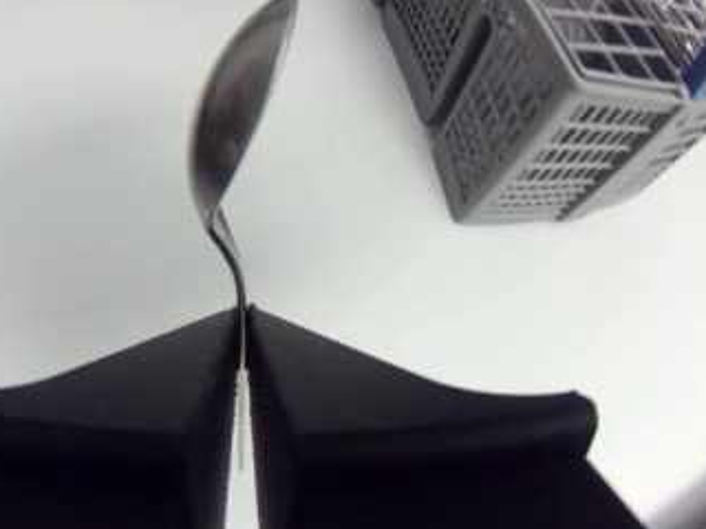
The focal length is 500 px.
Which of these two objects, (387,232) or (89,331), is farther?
(387,232)

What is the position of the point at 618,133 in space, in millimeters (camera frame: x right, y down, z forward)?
(112, -48, 181)

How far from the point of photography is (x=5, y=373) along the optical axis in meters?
0.18

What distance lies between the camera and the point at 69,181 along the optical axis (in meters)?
0.22

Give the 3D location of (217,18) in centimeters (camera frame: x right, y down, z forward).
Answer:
(-8.0, -15.2, 27.5)

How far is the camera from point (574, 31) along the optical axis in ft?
0.52

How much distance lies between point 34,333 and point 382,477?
210mm

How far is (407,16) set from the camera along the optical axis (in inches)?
10.14

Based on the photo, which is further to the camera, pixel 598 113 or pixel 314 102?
pixel 314 102

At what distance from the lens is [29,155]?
0.22 metres

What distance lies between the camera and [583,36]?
0.16 meters

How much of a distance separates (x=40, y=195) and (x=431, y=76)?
21.4 centimetres

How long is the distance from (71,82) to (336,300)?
192 millimetres

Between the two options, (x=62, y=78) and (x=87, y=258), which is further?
(x=62, y=78)

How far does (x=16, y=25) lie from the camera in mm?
246

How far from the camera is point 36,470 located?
0.111 feet

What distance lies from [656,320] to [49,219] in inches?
13.47
